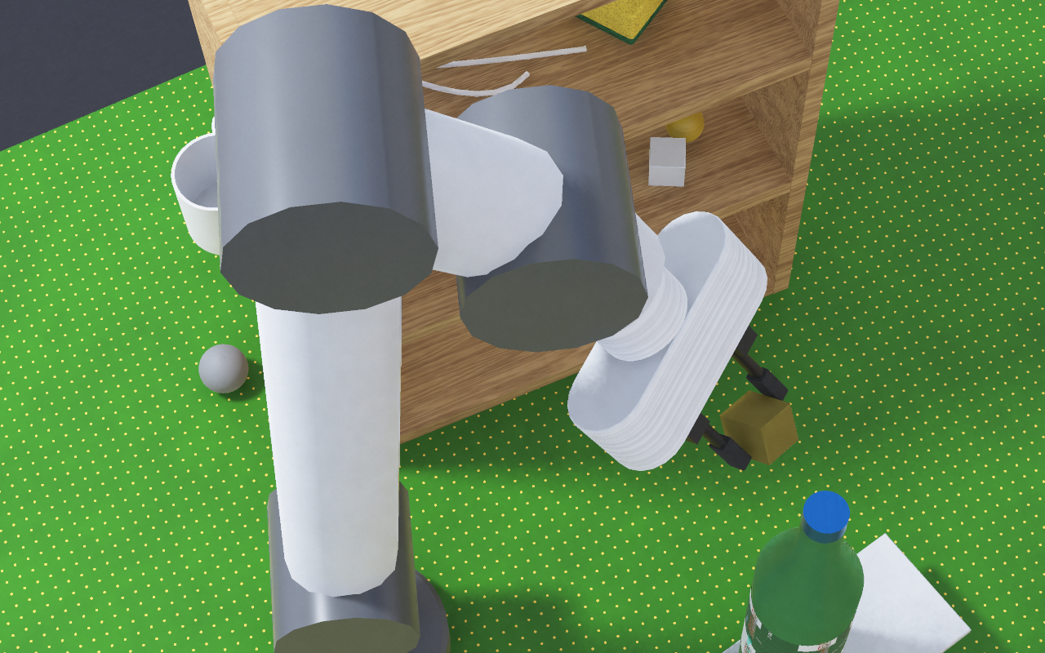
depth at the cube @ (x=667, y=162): 1.6 m
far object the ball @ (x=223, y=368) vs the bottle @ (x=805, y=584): The ball
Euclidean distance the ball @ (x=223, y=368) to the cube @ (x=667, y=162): 0.4 m
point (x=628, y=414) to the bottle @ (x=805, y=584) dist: 0.2 m
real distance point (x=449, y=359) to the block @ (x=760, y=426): 0.5 m
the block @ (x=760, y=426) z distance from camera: 1.3 m
